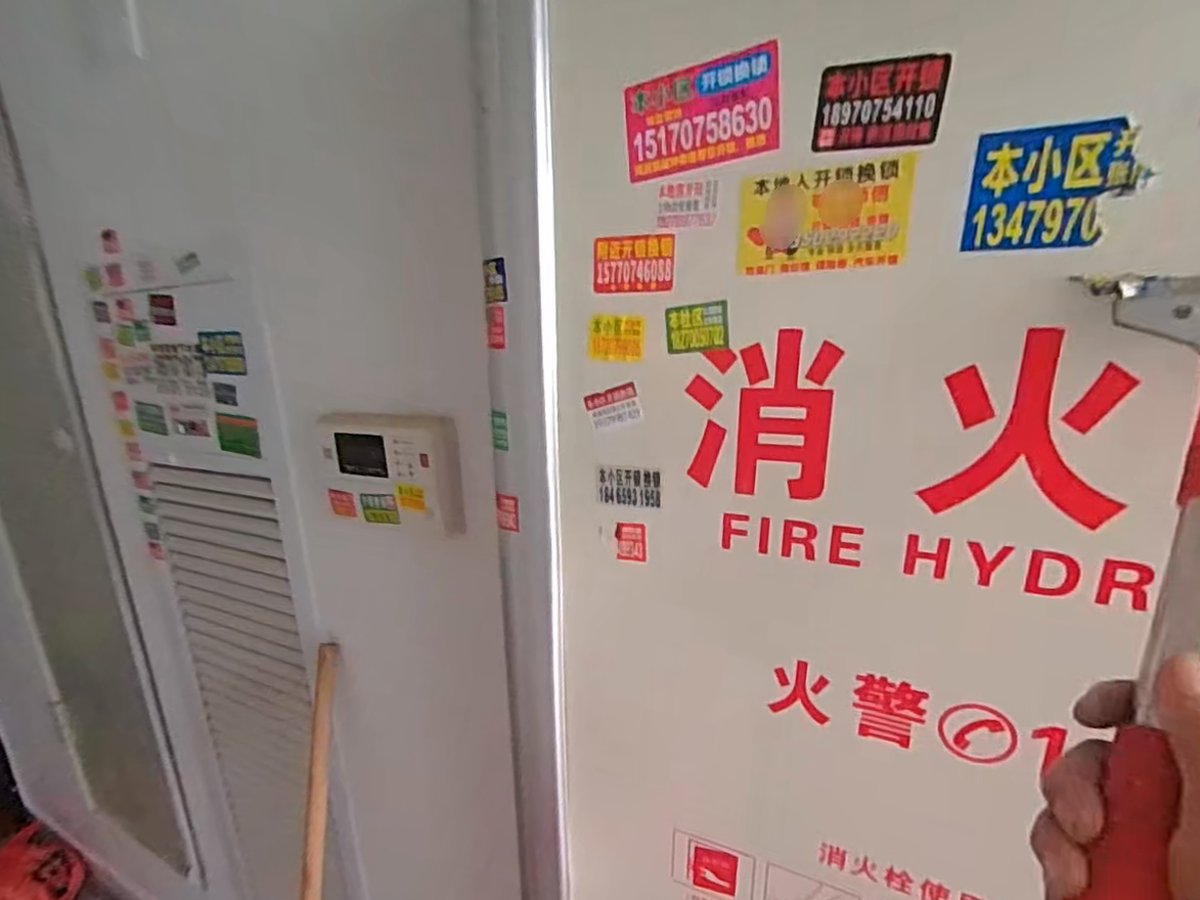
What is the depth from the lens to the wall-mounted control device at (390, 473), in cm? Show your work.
Edges: (323, 473), (460, 473)
Real size across the line of sight ~ 15.0 cm
Size in the image = 460 - 323 = 137 px
Focal length ~ 650 px
Distance from the camera = focal length * real size / size in the image = 650 * 15.0 / 137 = 71.2 cm
